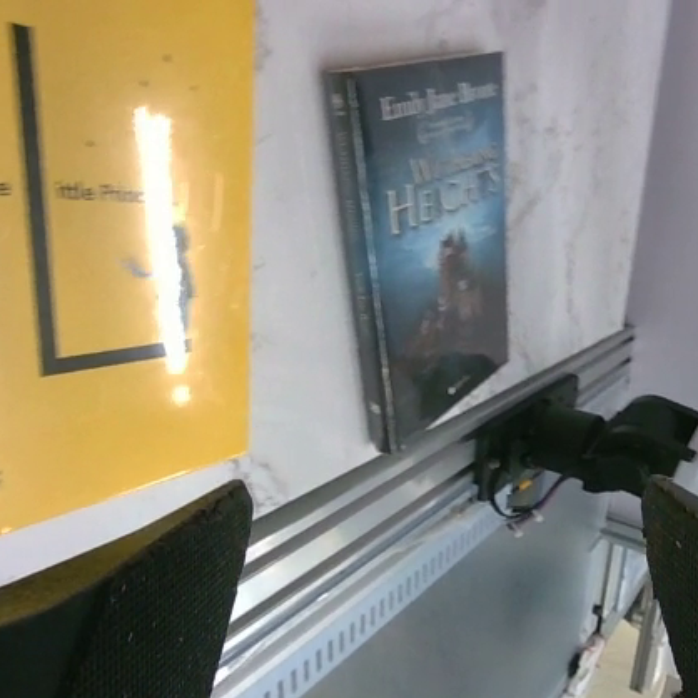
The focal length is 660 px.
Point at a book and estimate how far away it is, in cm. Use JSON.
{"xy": [418, 126], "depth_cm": 34.9}
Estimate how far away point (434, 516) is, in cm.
50.9
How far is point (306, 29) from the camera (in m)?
0.302
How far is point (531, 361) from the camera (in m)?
0.607
